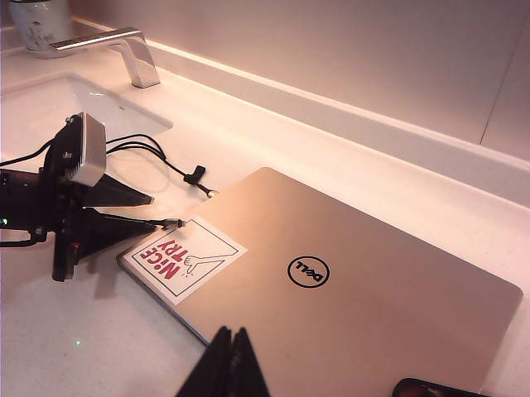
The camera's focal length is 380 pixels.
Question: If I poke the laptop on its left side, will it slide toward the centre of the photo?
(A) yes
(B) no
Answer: (B) no

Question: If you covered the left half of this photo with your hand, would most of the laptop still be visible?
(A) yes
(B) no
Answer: (A) yes

